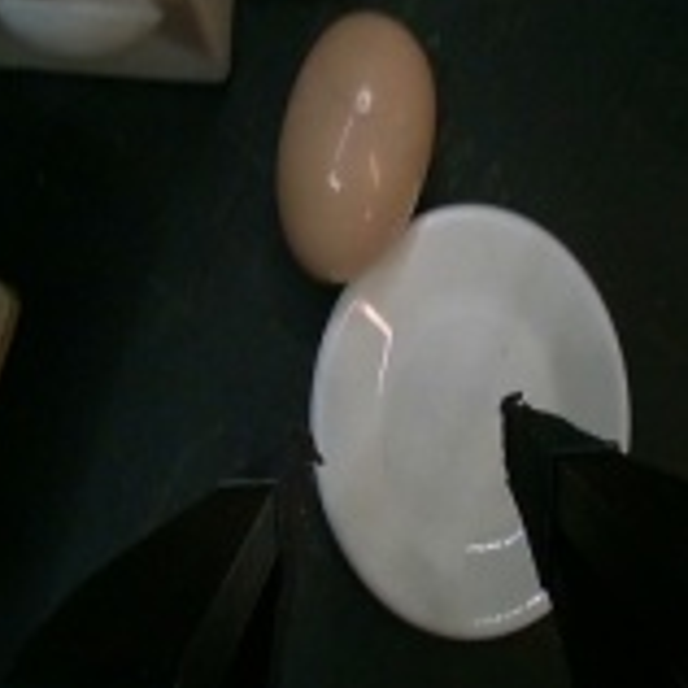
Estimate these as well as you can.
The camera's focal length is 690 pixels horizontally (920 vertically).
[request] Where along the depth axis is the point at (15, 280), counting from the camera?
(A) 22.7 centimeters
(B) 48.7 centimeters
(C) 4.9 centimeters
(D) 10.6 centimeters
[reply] A
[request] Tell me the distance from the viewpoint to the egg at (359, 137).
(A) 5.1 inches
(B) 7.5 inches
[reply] B
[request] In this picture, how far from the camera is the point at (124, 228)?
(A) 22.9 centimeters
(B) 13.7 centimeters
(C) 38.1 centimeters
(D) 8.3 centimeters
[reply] A
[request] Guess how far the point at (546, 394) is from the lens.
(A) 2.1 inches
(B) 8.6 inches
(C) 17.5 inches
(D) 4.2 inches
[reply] B
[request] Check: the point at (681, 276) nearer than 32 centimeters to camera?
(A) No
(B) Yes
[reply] B
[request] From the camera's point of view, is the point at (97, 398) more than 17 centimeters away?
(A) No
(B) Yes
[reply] B
